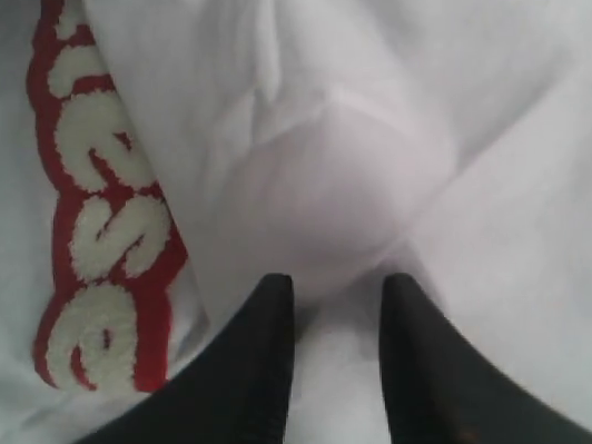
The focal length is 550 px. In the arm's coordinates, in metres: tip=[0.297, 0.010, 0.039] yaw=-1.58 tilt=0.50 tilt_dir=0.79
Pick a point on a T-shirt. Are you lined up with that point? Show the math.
T-shirt: pixel (426, 84)
Spot straight below the gripper: (387, 267)
Error right in the picture ≈ 0.010 m
Error up in the picture ≈ 0.055 m
Picture right, in the arm's axes = (cos(yaw), sin(yaw)) = (cos(-1.58), sin(-1.58)) = (-0.009, -1.000)
Picture up, in the arm's axes = (-sin(yaw), cos(yaw)) = (1.000, -0.009)
Move = error right * picture right + error up * picture up = 0.010 * (-0.009, -1.000) + 0.055 * (1.000, -0.009) = (0.055, -0.010) m
Target = tip + move = (0.297, 0.010) + (0.055, -0.010) = (0.352, 0.000) m
Distance to move = sqrt(0.055^2 + (-0.010)^2) = 0.056 m
Lined up (within 0.02 m)? 0.056 >= 0.02, so no
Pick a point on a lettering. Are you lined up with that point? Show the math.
Lettering: pixel (98, 239)
Spot straight below the gripper: (387, 267)
Error right in the picture ≈ -0.112 m
Error up in the picture ≈ -0.001 m
Picture right, in the arm's axes = (cos(yaw), sin(yaw)) = (cos(-1.58), sin(-1.58)) = (-0.009, -1.000)
Picture up, in the arm's axes = (-sin(yaw), cos(yaw)) = (1.000, -0.009)
Move = error right * picture right + error up * picture up = -0.112 * (-0.009, -1.000) + (-0.001) * (1.000, -0.009) = (0.000, 0.112) m
Target = tip + move = (0.297, 0.010) + (0.000, 0.112) = (0.297, 0.122) m
Distance to move = sqrt(0.000^2 + 0.112^2) = 0.112 m
Lined up (within 0.02 m)? 0.112 >= 0.02, so no
